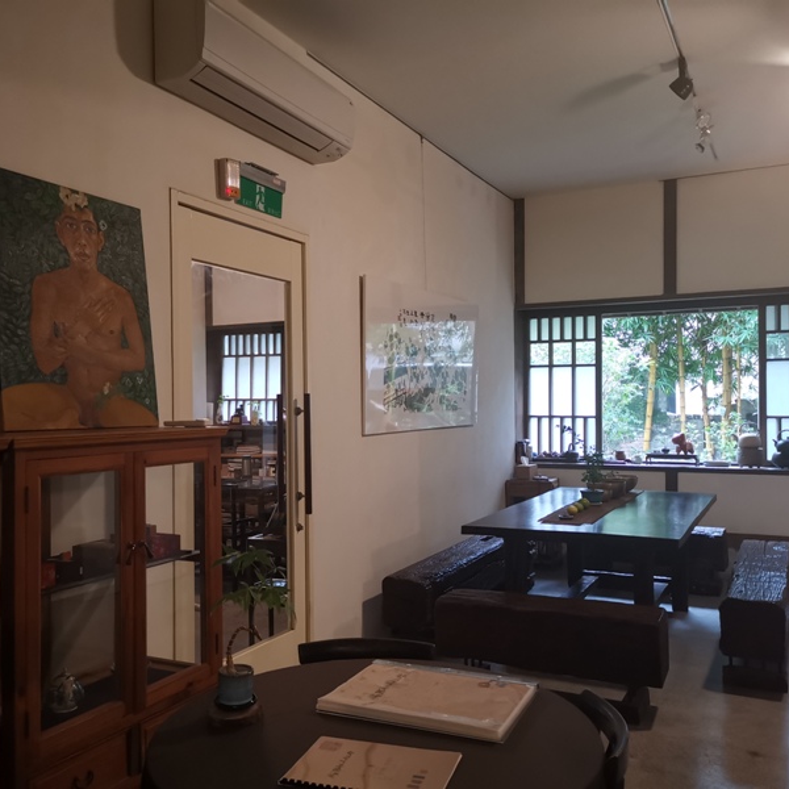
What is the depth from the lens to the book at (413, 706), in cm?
151.3
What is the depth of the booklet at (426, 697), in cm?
151.3
